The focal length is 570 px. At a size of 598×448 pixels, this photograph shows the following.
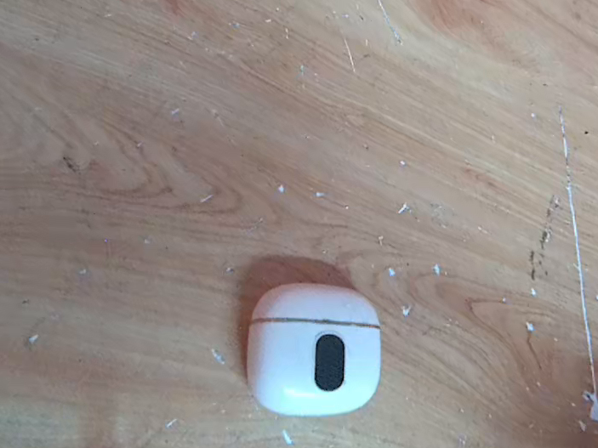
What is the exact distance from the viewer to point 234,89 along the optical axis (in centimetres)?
26.2

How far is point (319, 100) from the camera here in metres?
0.28

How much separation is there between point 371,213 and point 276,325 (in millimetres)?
80

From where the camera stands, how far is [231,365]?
23.3cm

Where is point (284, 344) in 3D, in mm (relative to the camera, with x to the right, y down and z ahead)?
(-3, 40, 219)

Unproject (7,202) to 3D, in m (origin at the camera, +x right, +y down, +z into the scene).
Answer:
(-0.098, -0.009, 0.216)

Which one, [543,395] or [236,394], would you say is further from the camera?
[543,395]

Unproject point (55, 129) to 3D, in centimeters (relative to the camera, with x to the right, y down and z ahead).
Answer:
(-8.8, -3.4, 22.8)

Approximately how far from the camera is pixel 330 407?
22.3cm

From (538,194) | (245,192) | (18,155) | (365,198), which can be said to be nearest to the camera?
(18,155)

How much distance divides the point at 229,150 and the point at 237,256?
44mm

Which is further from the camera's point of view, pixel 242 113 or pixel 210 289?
pixel 242 113

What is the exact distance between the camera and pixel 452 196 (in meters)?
0.30

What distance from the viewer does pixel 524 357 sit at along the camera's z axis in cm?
29.1

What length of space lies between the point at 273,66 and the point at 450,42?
0.12 metres

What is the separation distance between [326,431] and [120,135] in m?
0.14

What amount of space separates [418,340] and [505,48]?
0.631ft

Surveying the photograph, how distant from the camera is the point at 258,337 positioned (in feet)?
0.73

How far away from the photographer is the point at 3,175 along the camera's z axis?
0.22 metres

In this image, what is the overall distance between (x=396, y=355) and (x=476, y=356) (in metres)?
0.05

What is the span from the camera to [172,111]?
0.25m

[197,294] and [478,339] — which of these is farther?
[478,339]

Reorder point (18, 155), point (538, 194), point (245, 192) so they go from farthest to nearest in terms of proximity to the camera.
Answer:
point (538, 194), point (245, 192), point (18, 155)
